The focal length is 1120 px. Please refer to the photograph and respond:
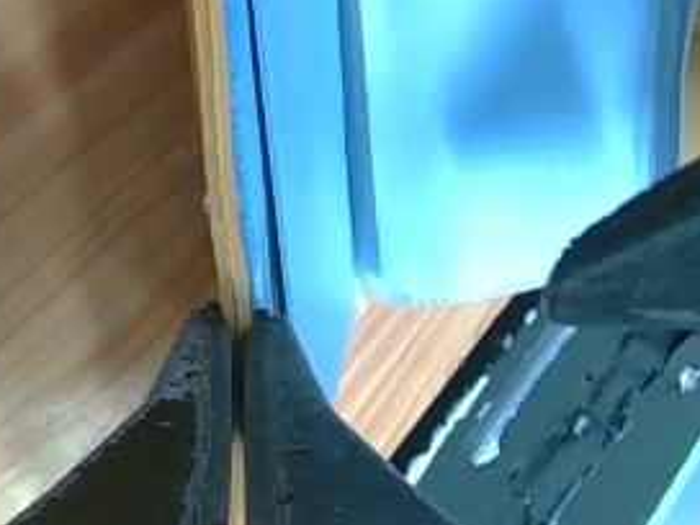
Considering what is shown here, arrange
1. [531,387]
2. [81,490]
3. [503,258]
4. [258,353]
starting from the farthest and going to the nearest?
1. [531,387]
2. [503,258]
3. [258,353]
4. [81,490]

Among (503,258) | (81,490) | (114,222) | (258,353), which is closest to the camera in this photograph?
(81,490)

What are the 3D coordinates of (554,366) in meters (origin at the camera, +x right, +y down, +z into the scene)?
(0.053, 0.027, 0.299)

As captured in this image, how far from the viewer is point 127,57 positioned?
0.168 meters

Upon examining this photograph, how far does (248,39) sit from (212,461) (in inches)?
2.37

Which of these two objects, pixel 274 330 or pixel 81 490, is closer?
pixel 81 490

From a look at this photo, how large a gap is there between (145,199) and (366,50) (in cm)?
4.4

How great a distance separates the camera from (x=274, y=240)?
5.81 inches

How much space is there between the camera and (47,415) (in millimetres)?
175

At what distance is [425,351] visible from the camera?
0.252m

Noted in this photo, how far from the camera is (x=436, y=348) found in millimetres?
254

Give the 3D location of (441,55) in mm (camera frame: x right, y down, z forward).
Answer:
(15, -34, 185)

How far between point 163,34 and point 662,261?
3.22 inches

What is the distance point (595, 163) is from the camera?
198 millimetres

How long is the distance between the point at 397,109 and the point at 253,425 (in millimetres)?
94

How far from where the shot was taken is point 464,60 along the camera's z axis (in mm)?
186

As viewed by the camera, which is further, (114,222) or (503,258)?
(503,258)

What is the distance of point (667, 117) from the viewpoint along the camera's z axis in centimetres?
19.7

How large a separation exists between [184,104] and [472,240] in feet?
0.185

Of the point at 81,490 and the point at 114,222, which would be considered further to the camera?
the point at 114,222

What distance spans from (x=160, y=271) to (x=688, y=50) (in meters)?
0.097

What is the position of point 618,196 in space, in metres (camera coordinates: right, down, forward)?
(0.047, -0.012, 0.201)

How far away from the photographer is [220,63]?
131mm
